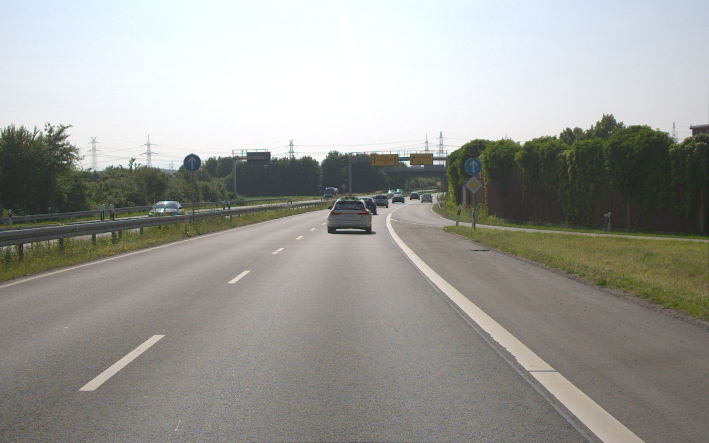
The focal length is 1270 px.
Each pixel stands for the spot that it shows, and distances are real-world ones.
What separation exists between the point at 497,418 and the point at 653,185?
55.8 metres

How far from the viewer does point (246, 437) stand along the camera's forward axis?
315 inches

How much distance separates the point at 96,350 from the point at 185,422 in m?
4.10

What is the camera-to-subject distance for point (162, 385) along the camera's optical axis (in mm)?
10046

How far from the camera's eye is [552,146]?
7327cm

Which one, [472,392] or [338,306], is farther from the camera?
[338,306]

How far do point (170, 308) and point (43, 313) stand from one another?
1.67 metres

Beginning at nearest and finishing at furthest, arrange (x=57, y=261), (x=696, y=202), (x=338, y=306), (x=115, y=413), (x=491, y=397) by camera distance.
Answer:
(x=115, y=413)
(x=491, y=397)
(x=338, y=306)
(x=57, y=261)
(x=696, y=202)

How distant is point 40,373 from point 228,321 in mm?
4503

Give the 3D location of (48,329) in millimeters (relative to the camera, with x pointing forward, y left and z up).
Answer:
(14070, 3374, -1242)

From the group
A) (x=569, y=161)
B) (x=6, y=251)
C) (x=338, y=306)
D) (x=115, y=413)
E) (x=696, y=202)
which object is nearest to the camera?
(x=115, y=413)

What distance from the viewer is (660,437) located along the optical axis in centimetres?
809

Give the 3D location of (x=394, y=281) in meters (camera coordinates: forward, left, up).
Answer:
(22.33, -0.74, -1.13)

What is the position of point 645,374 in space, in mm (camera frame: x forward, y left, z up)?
(10915, -2531, -1349)

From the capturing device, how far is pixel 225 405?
9.18 meters

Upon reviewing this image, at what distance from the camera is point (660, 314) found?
16.5m

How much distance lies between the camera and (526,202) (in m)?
79.6

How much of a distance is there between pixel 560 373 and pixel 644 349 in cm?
203

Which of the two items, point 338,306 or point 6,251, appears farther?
point 6,251

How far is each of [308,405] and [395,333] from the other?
15.9ft

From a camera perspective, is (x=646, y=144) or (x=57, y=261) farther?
(x=646, y=144)

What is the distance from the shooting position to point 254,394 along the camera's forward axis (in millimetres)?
9824

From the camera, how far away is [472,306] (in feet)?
57.2
